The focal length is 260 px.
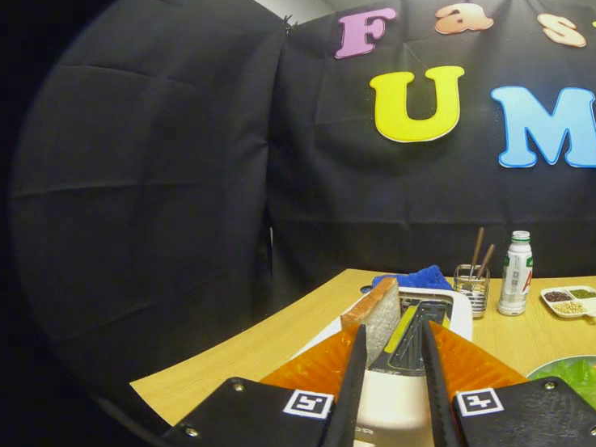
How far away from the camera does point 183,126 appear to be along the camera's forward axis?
757mm

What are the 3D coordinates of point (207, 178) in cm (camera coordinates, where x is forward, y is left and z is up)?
(85.6, 31.7, 16.7)

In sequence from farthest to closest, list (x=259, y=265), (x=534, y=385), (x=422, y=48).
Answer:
(x=259, y=265) > (x=422, y=48) > (x=534, y=385)

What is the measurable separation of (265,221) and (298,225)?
16.2 centimetres

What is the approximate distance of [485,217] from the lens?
23.33 inches

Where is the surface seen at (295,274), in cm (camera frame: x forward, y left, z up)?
(103.1, 1.7, -22.6)

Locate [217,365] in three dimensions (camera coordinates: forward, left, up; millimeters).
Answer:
(369, 160, -260)

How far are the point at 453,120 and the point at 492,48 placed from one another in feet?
1.170

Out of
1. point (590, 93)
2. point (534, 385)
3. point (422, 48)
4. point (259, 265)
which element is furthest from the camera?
point (259, 265)

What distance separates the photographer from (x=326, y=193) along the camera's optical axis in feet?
2.913

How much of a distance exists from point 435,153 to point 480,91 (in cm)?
27.5

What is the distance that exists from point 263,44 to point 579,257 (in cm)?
148.0

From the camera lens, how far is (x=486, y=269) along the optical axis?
1.457ft

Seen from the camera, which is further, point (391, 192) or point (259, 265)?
point (259, 265)

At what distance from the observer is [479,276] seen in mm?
441

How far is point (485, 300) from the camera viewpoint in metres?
0.405

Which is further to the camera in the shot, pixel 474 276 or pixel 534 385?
pixel 474 276

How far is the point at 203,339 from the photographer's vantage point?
830 mm

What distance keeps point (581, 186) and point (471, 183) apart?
1.117 ft

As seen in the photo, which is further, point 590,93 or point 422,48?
point 422,48

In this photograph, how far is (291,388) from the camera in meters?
0.083

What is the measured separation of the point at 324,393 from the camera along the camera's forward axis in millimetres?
78

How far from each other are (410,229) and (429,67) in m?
0.617
